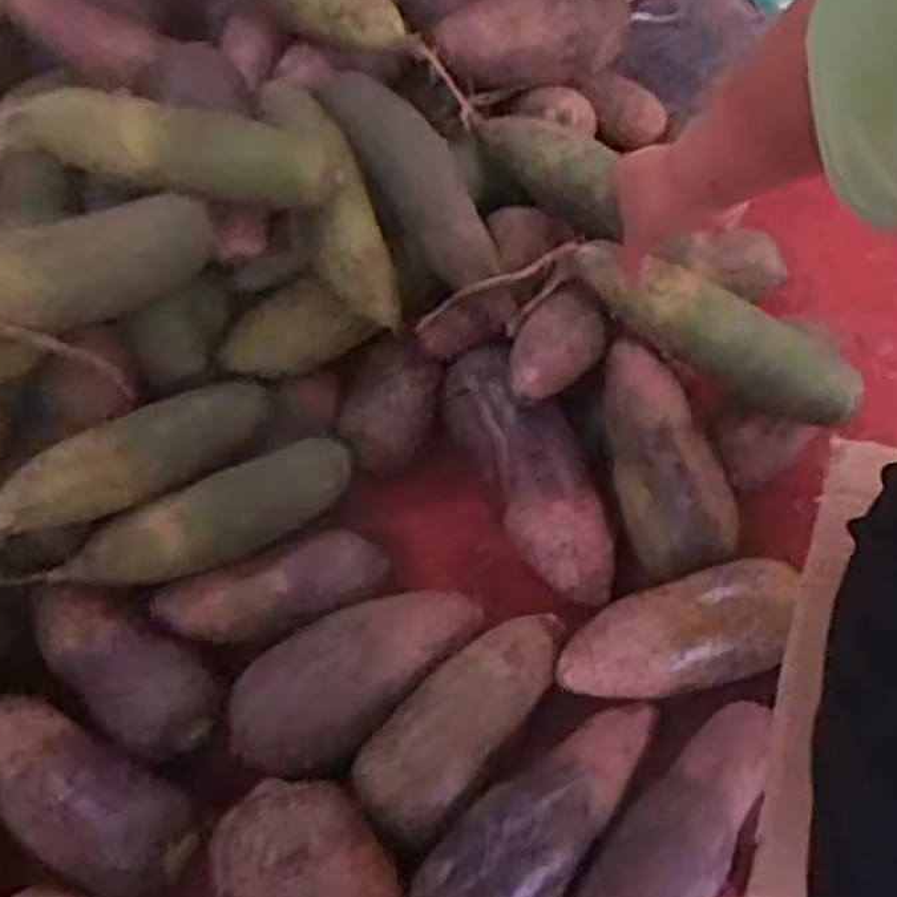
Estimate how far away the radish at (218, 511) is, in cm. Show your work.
Opposite edges: (51, 580), (344, 445)
Actual size ~ 20.8 cm
Apparent size = sqrt((344 - 51)**2 + (580 - 445)**2) = 323 px
Focal length ~ 990 px
Distance = focal length * actual size / apparent size = 990 * 20.8 / 323 = 63.8 cm
